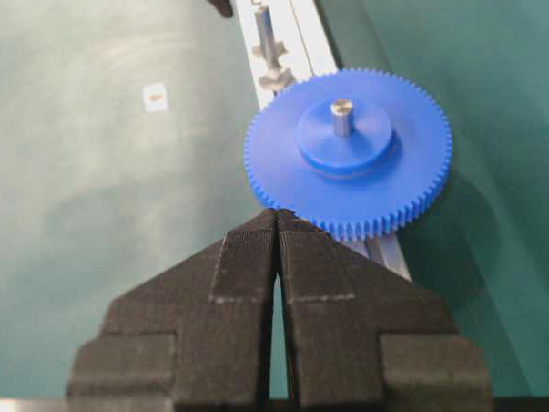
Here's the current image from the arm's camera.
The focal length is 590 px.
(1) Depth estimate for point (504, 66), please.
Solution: about 16.7 inches
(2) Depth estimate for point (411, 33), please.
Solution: about 18.0 inches
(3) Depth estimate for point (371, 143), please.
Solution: about 12.3 inches
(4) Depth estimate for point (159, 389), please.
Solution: about 3.0 inches
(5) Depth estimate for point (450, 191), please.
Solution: about 14.5 inches
